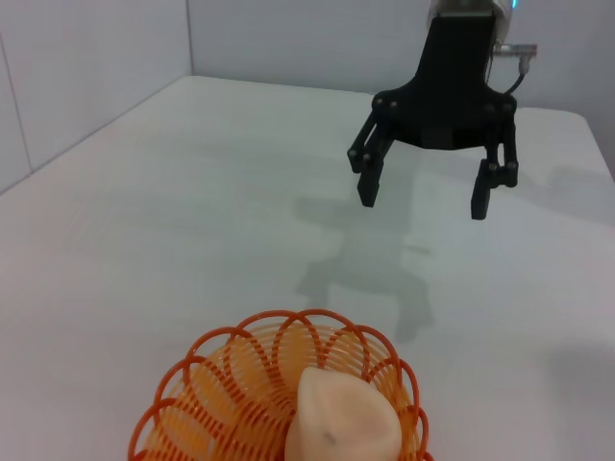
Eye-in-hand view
The distance between the lens and point (x=48, y=166) is 0.633 m.
The distance separating point (x=48, y=166) and point (x=202, y=436) is roughly 0.411 m.
Point (x=202, y=436) is at a depth of 0.337 m.
The camera sees point (x=439, y=55) at a depth of 0.353 m.
Looking through the camera, point (x=477, y=420) is about 0.369 m away.
Of point (x=59, y=249) and point (x=288, y=205), the one sitting further away is point (x=288, y=205).
Point (x=319, y=44) has a depth from the camera of 0.862 m.
The distance from point (x=477, y=420) to point (x=439, y=55) is 0.226 m.
